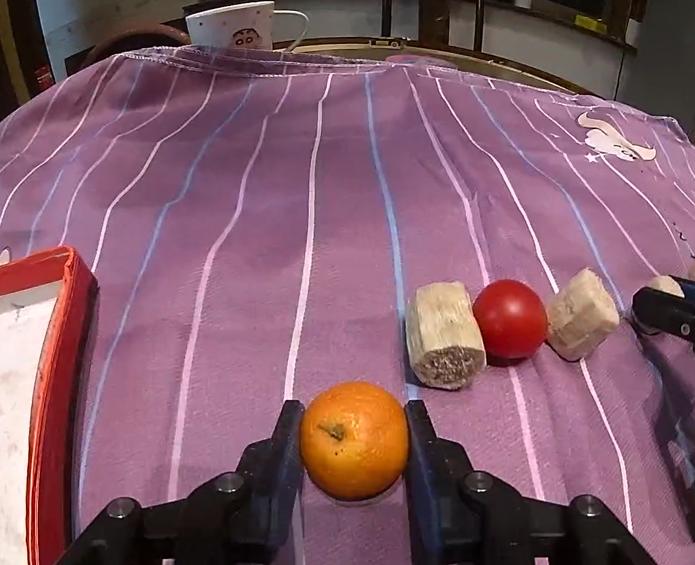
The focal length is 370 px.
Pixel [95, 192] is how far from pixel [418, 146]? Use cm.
That's roughly 23.1 cm.
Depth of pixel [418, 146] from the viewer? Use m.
Roughly 0.248 m from the viewpoint.
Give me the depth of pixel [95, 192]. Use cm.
Roughly 21.2 cm from the viewpoint.
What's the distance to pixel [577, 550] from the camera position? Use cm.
4.9 cm or so.
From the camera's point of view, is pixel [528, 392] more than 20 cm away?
No.
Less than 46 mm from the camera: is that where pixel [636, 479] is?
No.
